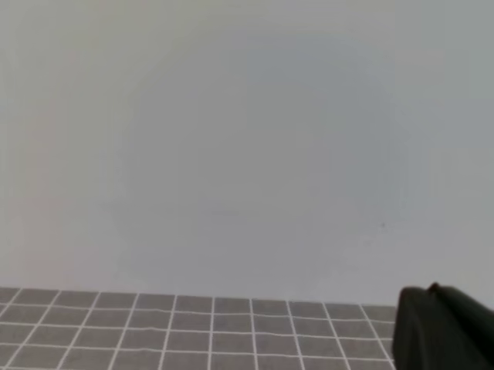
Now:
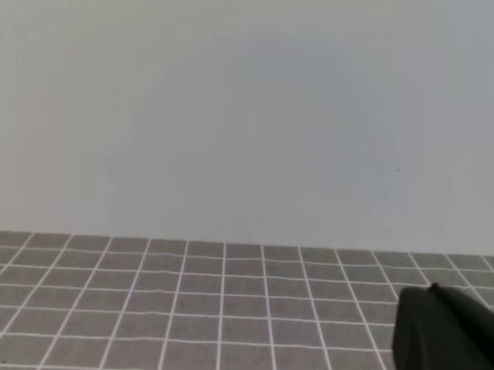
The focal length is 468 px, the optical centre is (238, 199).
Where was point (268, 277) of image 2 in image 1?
[256, 334]
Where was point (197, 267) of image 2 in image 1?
[184, 324]
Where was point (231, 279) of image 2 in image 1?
[220, 336]
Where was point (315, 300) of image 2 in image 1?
[304, 357]
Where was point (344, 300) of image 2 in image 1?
[333, 357]
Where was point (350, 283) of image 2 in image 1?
[339, 339]
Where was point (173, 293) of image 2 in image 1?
[160, 351]
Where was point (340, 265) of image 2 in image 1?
[329, 320]
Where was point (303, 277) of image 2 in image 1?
[292, 333]
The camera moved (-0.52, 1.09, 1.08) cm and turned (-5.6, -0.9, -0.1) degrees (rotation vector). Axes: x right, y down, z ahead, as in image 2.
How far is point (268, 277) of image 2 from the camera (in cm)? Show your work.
Match in image 1: (256, 334)
Lens distortion: small
Corrected for the turn = (256, 334) rotated by (5.6, 0.9, 0.1) degrees = (263, 286)
Parallax in y = 286 - 277 = 9 px, too small to triangulate
Depth ≈ 56.8 cm
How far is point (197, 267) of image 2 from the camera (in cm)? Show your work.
Match in image 1: (184, 324)
Lens distortion: small
Corrected for the turn = (184, 324) rotated by (5.6, 0.9, 0.1) degrees = (192, 276)
Parallax in y = 276 - 267 = 9 px, too small to triangulate
Depth ≈ 57.5 cm
